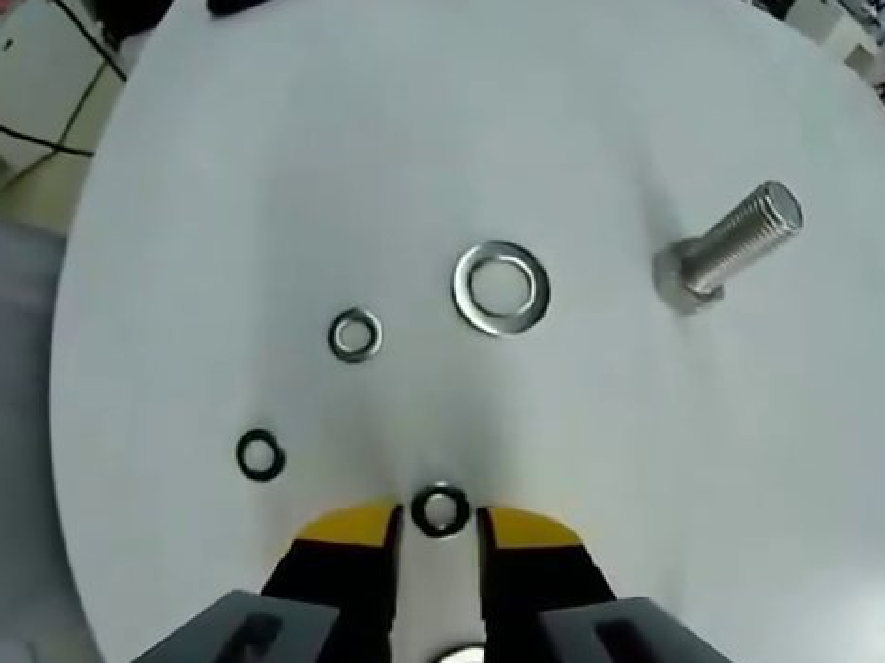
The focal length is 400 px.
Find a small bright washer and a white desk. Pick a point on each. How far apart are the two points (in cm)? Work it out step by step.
Small bright washer: at (357, 334), depth ≈ 13.7 cm
White desk: at (186, 216), depth ≈ 15.2 cm
Gap across the image ≈ 10.0 cm
Depth gap = 15.2 − 13.7 = 1.5 cm
Distance = √(gap across the image² + depth gap²) = √(10.0² + 1.5²) = 10.1 cm
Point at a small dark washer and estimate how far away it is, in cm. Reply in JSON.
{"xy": [439, 510], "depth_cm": 12.2}
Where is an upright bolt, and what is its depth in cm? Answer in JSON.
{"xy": [728, 250], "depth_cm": 10.1}
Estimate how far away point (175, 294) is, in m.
0.143
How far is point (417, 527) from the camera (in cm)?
12.1
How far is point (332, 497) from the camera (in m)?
0.124
